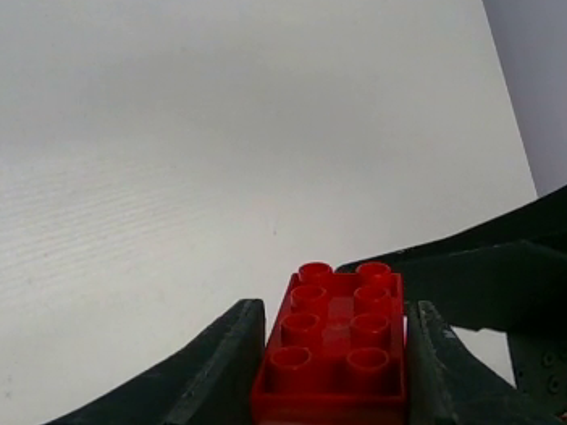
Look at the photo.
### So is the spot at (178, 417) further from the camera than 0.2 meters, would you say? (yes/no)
No.

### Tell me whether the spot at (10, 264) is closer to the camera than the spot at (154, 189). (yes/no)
Yes.

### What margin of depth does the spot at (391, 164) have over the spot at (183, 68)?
About 0.120 meters further away.

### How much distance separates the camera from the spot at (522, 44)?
About 0.733 meters from the camera.

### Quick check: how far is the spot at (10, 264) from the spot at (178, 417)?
The distance is about 0.302 meters.

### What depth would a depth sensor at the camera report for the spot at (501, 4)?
Estimated at 0.739 meters.

